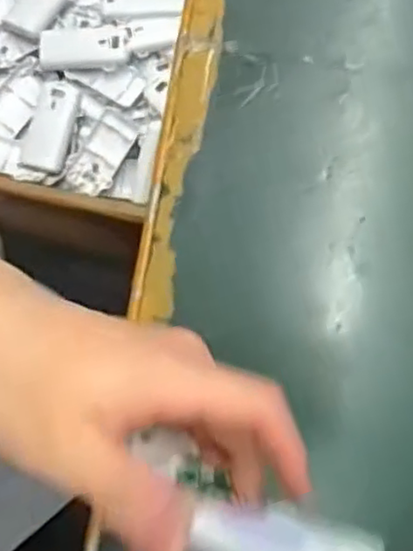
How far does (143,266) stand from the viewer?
0.398 metres

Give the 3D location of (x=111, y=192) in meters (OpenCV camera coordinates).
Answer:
(-0.104, -0.095, 0.706)

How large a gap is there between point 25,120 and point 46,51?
77 millimetres

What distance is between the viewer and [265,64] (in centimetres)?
40.4

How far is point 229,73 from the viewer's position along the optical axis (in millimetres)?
402

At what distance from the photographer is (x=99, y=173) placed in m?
0.687

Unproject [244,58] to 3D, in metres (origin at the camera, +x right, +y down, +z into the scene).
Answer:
(0.025, -0.146, 0.403)

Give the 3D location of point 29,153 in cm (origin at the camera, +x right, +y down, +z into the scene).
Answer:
(-18.5, -13.3, 68.0)

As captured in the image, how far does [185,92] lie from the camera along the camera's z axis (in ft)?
1.330

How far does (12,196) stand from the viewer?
25.22 inches

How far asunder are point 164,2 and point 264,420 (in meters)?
0.556

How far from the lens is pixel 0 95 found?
0.681 m

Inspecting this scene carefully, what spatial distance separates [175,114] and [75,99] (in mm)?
301

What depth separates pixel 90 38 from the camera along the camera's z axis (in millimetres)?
654

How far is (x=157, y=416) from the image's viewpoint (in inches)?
9.54
